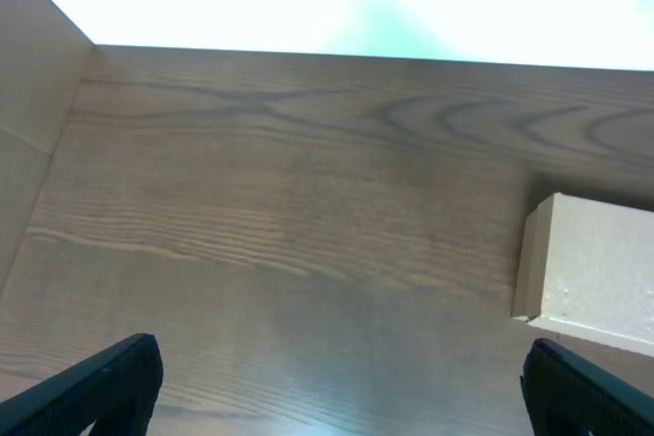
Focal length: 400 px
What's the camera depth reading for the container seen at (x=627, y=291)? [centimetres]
approximately 38.8 centimetres
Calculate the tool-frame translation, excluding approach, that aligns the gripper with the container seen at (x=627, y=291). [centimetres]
right 28.8 centimetres, down 16.3 centimetres
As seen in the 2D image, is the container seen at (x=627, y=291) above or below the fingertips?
above
